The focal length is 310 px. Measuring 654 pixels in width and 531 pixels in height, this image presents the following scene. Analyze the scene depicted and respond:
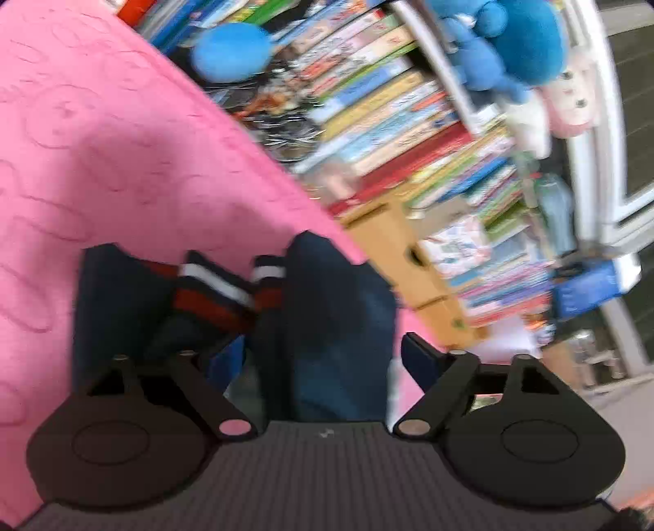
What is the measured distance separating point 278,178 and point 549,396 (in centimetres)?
33.8

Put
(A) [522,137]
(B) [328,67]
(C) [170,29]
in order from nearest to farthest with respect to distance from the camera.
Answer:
(C) [170,29], (B) [328,67], (A) [522,137]

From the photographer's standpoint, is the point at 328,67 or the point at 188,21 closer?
the point at 188,21

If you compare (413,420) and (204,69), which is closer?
(413,420)

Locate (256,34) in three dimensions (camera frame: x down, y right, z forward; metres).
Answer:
(-0.235, -0.070, 0.240)

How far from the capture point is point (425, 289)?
1.813 feet

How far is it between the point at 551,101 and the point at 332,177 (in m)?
0.41

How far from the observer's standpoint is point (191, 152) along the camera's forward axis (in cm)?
23.8

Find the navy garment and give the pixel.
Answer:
[327,311]

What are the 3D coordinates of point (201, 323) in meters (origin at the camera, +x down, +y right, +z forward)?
(0.029, -0.061, 0.140)

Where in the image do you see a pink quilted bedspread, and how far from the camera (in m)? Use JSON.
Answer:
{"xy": [102, 155], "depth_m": 0.158}

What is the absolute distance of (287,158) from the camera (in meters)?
0.38

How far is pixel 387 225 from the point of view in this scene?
44.3 cm

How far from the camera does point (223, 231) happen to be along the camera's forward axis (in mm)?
233

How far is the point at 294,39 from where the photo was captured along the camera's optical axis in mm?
269

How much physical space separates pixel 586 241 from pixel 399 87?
642mm

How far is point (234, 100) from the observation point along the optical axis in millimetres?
306

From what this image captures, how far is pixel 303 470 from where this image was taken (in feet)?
0.15

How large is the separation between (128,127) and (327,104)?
240 millimetres
